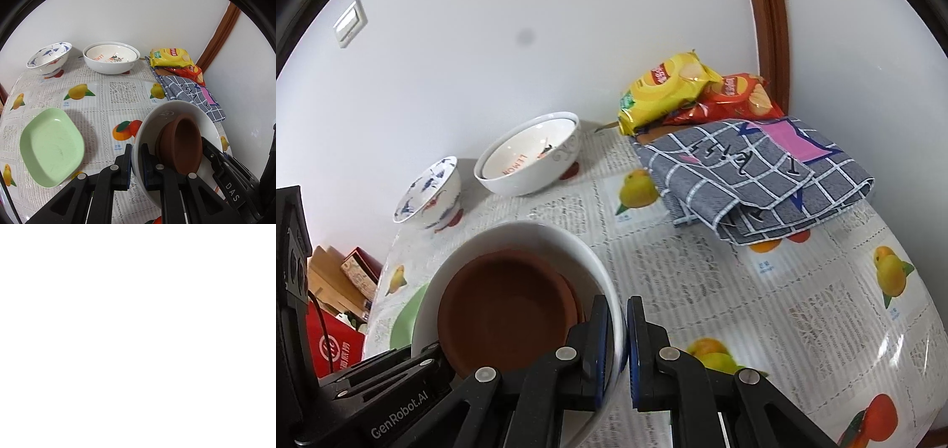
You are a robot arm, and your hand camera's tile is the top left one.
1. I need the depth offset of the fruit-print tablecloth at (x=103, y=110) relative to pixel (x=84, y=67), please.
-7 cm
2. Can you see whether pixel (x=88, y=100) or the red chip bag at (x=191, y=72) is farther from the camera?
the red chip bag at (x=191, y=72)
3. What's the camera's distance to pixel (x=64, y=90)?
24 cm
